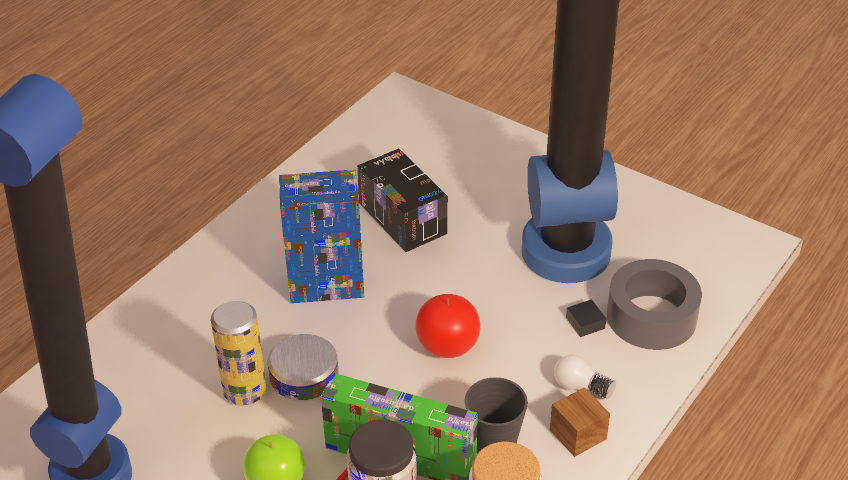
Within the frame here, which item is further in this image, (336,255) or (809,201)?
(809,201)

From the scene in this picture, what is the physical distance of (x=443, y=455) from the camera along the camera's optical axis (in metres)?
1.48

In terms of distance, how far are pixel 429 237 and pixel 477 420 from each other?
0.39 meters

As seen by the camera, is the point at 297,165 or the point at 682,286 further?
the point at 297,165

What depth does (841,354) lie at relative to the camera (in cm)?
249.8

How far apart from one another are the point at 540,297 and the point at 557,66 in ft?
1.07

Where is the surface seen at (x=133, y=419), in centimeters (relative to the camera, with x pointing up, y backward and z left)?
(-21.5, -158.3, 34.8)

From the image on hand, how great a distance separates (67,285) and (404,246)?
1.991ft

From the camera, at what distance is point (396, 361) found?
1.65 metres

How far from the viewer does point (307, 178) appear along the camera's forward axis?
1649 millimetres

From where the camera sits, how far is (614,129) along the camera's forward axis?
118.41 inches

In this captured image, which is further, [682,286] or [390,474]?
[682,286]

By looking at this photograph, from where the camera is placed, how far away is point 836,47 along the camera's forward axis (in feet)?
10.62

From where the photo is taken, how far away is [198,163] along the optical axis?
2931mm

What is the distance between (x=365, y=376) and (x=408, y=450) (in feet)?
0.79

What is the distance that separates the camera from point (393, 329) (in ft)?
5.54

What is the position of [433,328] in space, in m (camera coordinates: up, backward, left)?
(-0.107, -1.605, -0.012)
